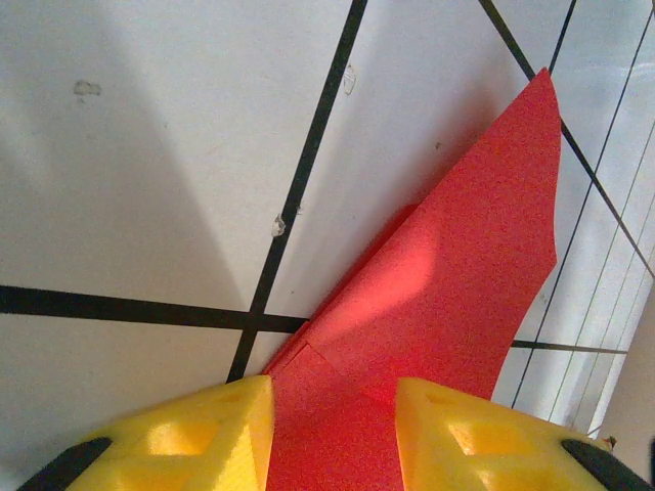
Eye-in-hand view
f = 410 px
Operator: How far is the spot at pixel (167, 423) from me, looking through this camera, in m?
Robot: Depth: 0.070m.
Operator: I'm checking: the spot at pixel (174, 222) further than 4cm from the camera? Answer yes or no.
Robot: yes
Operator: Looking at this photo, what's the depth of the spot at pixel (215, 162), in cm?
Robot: Looks like 7.2cm.
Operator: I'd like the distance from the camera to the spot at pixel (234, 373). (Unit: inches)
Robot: The spot at pixel (234, 373) sits about 3.4in away.
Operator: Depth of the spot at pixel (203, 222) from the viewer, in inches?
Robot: 2.9in from the camera.
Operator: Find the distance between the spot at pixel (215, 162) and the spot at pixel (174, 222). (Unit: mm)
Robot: About 13mm, straight-line.
